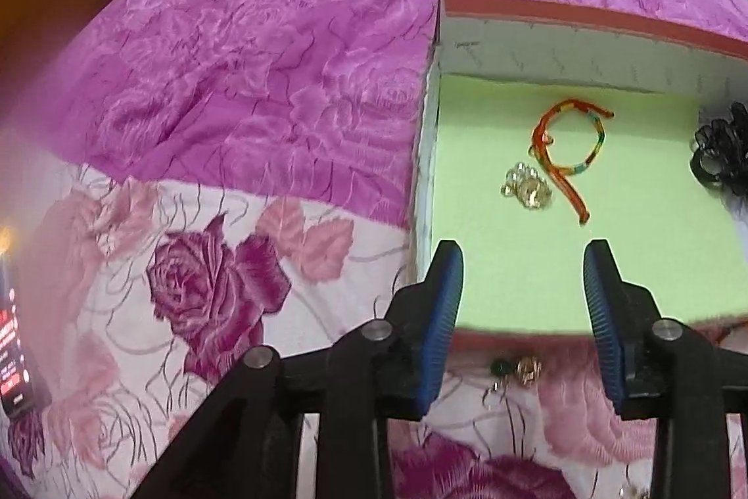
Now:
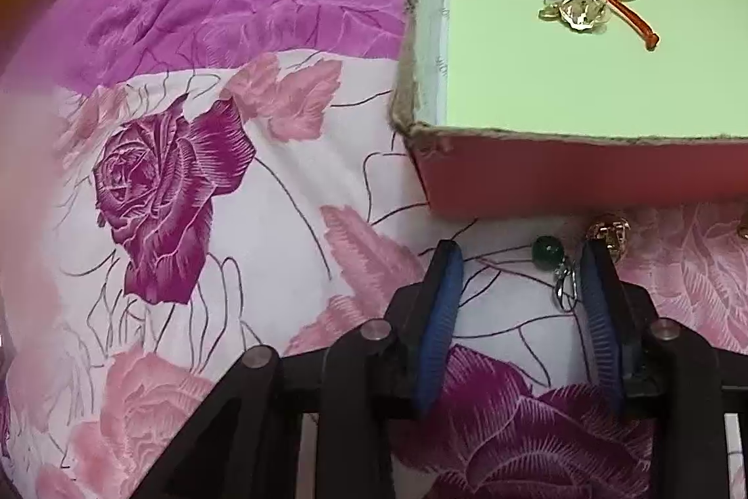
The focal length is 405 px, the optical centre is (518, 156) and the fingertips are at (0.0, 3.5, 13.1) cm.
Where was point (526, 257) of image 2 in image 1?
[480, 375]
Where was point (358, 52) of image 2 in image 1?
[365, 213]
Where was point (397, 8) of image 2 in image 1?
[394, 173]
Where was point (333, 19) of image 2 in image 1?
[344, 178]
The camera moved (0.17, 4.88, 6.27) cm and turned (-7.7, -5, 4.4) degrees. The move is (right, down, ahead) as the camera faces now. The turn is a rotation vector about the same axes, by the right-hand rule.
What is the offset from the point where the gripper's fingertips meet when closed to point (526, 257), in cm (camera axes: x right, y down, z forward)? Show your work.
In image 1: (480, 375)
Lens distortion: too large to triangulate
Depth by eye ≈ 11.3 cm
Right of the camera = (x − centre x) × depth ÷ focal length = (526 − 518) × 11.3 ÷ 405 = 0.2 cm
Down from the camera = (y − centre y) × depth ÷ focal length = (257 − 156) × 11.3 ÷ 405 = 2.8 cm
From the fingertips = (right, down, depth) − fingertips = (0.2, 2.8, 11.3) − (0.0, 3.5, 13.1) = (0.2, -0.7, -1.8) cm
Would the fingertips close on that exact spot? maybe
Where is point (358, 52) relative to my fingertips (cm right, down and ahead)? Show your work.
In image 1: (365, 213)
Lens distortion: too large to triangulate
Depth by eye ≈ 14.6 cm
Right of the camera ≈ -6.3 cm
Down from the camera ≈ -4.0 cm
From the fingertips = (right, down, depth) − fingertips = (-6.3, -4.0, 14.6) − (0.0, 3.5, 13.1) = (-6.3, -7.5, 1.5) cm
Would the fingertips close on that exact spot? no
